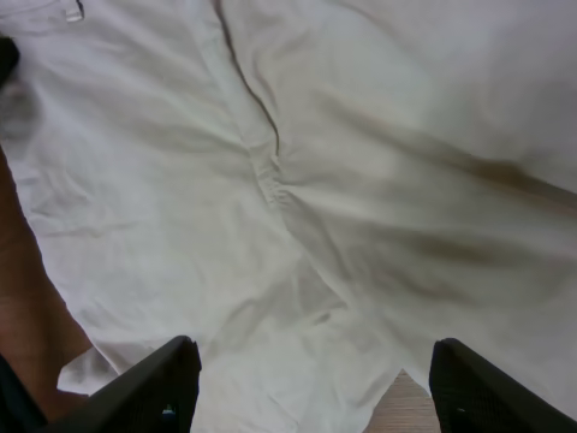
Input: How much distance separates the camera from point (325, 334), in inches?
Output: Roughly 11.3 inches.
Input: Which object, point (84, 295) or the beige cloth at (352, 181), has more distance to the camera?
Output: Point (84, 295) is the farther one.
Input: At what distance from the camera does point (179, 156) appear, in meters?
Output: I'd say 0.296 meters.
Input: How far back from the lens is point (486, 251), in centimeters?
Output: Approximately 22.1 centimeters.
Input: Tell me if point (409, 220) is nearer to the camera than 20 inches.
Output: yes
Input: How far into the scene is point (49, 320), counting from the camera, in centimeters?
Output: 43.4 centimeters.
